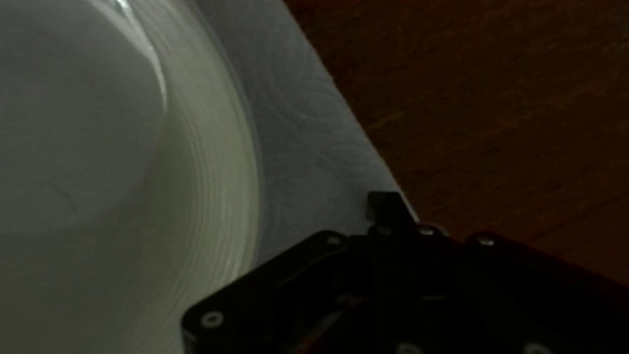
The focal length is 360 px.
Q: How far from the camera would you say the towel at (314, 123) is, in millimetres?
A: Approximately 158 mm.
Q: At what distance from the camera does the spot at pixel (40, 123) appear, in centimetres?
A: Approximately 13.7 cm.
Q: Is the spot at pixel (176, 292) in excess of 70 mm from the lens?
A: Yes.
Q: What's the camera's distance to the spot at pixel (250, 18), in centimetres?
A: Approximately 14.4 cm.
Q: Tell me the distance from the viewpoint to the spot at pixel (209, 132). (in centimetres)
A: Approximately 14.2 cm.
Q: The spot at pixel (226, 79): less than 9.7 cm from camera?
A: No.
